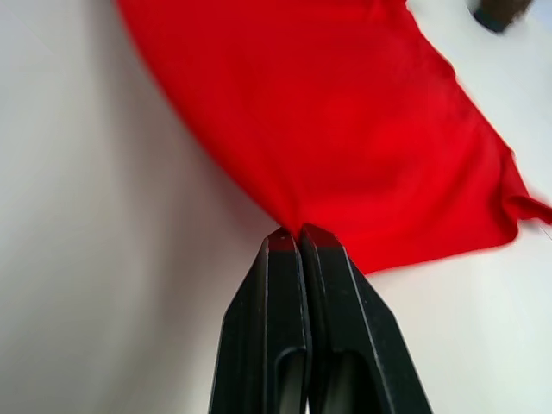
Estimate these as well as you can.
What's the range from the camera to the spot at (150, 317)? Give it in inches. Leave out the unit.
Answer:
5.3
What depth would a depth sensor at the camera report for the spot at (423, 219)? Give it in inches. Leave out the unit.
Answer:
8.0
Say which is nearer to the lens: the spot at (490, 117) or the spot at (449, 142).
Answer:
spot at (449, 142)
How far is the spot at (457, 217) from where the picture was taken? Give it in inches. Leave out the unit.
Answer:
8.5
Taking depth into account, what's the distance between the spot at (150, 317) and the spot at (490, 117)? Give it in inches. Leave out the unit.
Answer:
12.9
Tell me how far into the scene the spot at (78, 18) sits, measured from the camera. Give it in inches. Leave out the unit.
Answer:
8.4
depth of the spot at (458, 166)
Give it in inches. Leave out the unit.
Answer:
9.7
